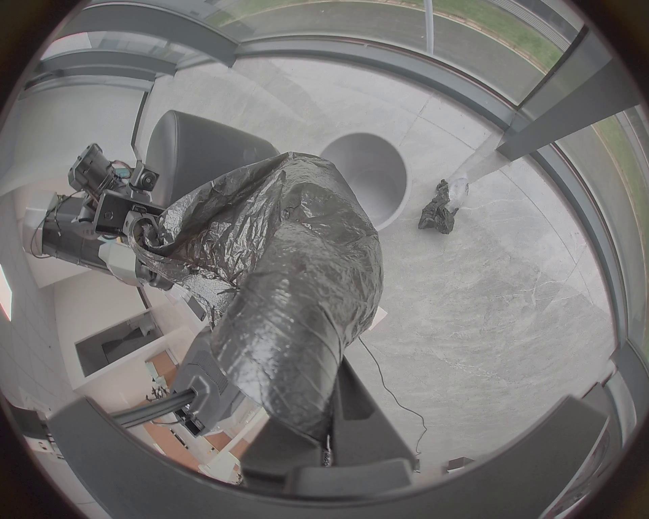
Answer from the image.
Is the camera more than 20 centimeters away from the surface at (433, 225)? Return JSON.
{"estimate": true}
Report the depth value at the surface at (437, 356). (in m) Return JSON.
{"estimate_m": 0.578}
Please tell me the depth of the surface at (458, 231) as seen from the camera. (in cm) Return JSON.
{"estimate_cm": 46.6}
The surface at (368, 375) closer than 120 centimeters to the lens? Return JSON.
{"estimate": true}
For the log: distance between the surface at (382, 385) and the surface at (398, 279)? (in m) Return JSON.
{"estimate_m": 0.562}
